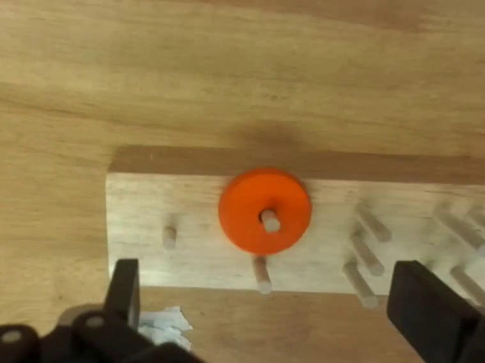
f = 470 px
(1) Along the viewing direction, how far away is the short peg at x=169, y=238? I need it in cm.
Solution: Around 20.1 cm
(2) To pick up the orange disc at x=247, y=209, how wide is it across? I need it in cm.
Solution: Around 3.5 cm
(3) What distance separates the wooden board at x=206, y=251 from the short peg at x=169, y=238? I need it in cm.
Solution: Around 1.9 cm
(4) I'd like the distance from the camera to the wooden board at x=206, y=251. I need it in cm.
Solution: Around 20.8 cm
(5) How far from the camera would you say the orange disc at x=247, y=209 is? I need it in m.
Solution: Around 0.185 m
